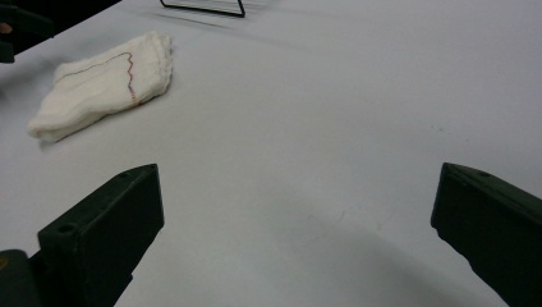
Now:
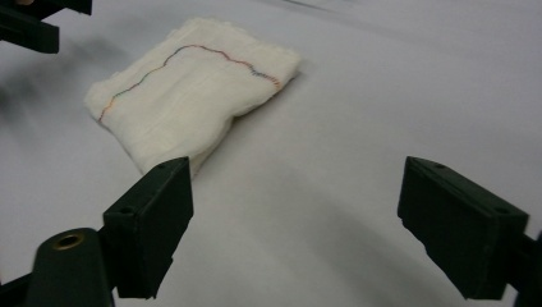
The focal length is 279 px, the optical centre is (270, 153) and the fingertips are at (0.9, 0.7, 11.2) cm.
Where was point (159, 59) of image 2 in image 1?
[91, 64]
